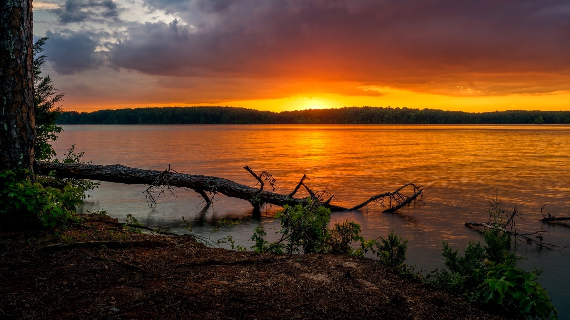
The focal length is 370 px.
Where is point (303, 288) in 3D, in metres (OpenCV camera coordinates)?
(0.26, 1.87, 5.31)

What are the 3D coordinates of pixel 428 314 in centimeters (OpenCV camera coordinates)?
(183, 198, 473)

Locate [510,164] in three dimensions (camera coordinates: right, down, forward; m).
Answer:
(19.21, 0.36, 31.91)

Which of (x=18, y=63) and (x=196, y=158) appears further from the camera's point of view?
(x=196, y=158)

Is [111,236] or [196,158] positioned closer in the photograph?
[111,236]

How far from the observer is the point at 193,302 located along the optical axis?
14.7 ft

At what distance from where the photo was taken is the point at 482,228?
12.1 metres

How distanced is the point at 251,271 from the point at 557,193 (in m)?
19.4

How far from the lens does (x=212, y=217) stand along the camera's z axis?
13.8 m

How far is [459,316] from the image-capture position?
483 cm

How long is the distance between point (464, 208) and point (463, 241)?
16.9ft

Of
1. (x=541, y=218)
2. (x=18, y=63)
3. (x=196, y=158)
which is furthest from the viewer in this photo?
(x=196, y=158)

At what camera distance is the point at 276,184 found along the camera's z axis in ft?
70.3

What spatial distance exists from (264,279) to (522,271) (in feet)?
12.3

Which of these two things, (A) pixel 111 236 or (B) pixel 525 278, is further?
(A) pixel 111 236

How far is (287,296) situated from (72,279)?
9.51 ft

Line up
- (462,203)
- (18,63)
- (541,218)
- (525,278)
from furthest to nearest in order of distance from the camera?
(462,203), (541,218), (18,63), (525,278)

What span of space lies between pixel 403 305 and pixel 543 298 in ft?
5.79

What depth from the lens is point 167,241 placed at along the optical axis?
736 cm

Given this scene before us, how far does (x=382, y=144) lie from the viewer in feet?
199

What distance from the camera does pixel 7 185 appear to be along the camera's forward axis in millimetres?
6180

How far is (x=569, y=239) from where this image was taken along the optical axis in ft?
36.6

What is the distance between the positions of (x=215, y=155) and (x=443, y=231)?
105 feet
